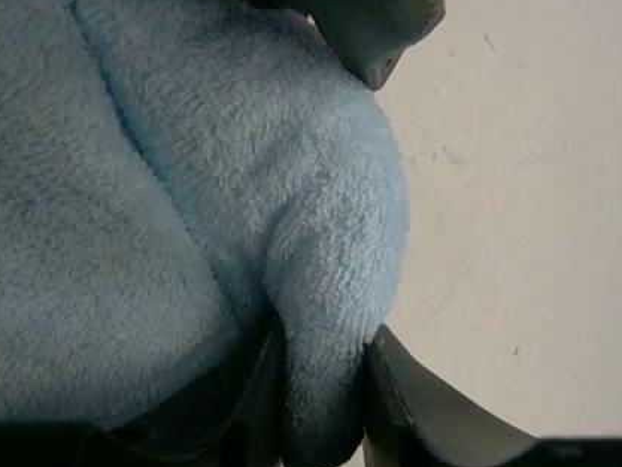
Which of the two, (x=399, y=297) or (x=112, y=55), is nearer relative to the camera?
(x=112, y=55)

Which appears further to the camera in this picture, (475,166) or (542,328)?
(542,328)

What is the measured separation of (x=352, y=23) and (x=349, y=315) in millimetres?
54

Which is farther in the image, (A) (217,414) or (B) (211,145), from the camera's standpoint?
(B) (211,145)

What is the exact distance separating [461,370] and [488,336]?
0.025m

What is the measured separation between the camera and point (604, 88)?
35.4 centimetres

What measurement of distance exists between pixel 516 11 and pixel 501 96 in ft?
0.142

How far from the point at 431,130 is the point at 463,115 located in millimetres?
24

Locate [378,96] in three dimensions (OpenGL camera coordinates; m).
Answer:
(0.023, 0.046, -0.199)

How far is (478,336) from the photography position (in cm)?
25.0

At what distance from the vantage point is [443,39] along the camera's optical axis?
0.743ft

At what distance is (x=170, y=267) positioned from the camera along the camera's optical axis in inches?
4.69

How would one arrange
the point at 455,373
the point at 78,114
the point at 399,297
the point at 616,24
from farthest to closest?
1. the point at 616,24
2. the point at 455,373
3. the point at 399,297
4. the point at 78,114

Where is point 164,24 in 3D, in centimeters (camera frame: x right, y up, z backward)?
(-2.7, 3.9, -11.2)

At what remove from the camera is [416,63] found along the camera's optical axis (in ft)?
0.704

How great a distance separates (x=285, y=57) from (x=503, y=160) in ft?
0.565

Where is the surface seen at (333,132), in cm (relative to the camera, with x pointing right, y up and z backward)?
(0.4, 2.0, -11.7)

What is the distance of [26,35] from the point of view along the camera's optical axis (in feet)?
0.348

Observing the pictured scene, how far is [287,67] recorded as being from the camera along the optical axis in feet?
0.384

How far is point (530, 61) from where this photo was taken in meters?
0.280

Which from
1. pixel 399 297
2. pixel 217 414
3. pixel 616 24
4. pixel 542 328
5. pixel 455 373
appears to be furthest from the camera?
pixel 616 24

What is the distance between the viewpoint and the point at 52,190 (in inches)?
4.32

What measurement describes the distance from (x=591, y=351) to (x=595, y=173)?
4.24 inches
